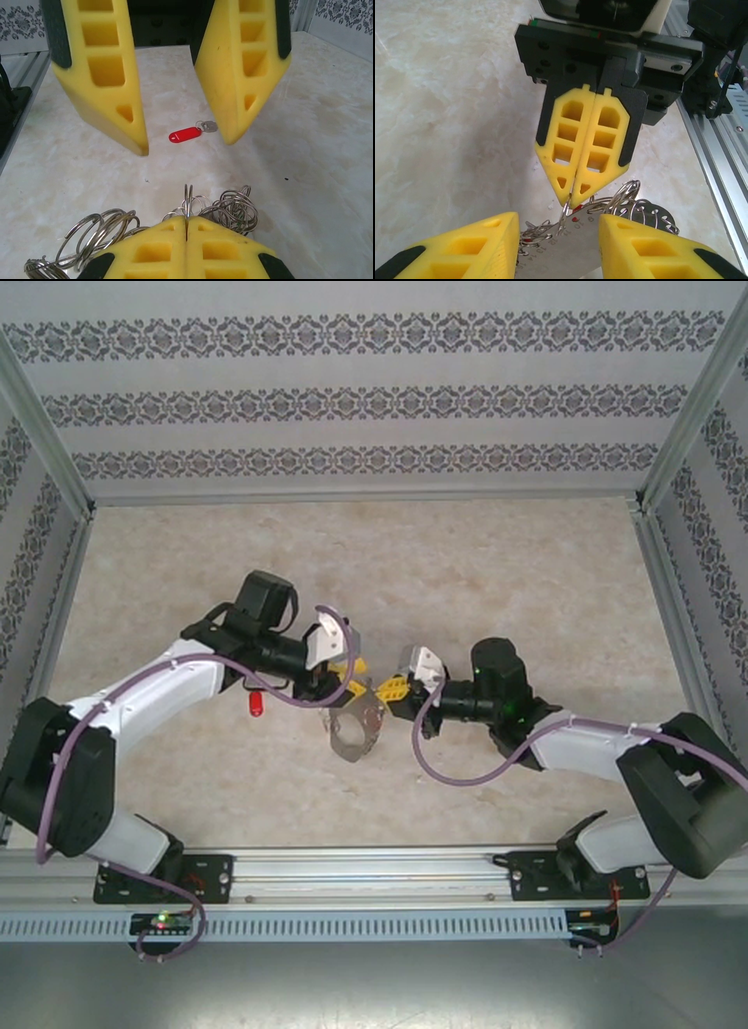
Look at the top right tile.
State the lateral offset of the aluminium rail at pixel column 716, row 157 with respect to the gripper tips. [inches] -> 8.4 right
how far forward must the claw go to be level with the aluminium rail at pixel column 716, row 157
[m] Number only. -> 0.198
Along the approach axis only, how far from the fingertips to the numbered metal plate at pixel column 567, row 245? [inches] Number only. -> 1.1
